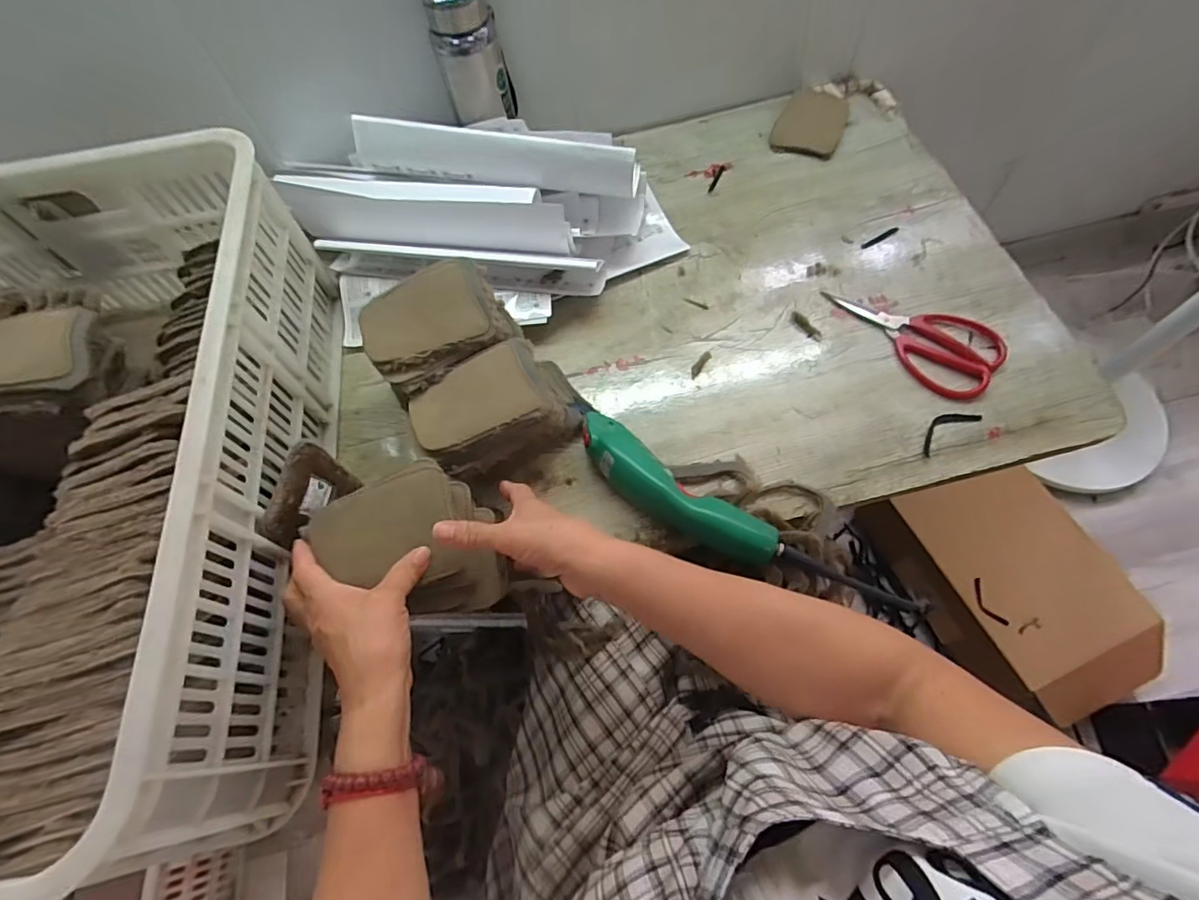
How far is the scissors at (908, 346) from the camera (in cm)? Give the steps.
Edge pixels: (836, 306), (1004, 340)
Physical size across the view ≈ 18.7 cm
Size in the image = √((1004 - 836)² + (340 - 306)²) = 171 px
Focal length ≈ 550 px
Distance from the camera = focal length · physical size / size in the image = 550 · 18.7 / 171 = 60.1 cm
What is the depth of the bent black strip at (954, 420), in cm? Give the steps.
Edge pixels: (922, 456), (981, 415)
Physical size across the view ≈ 7.1 cm
Size in the image = √((981 - 922)² + (456 - 415)²) = 72 px
Distance from the camera = focal length · physical size / size in the image = 550 · 7.1 / 72 = 54.2 cm
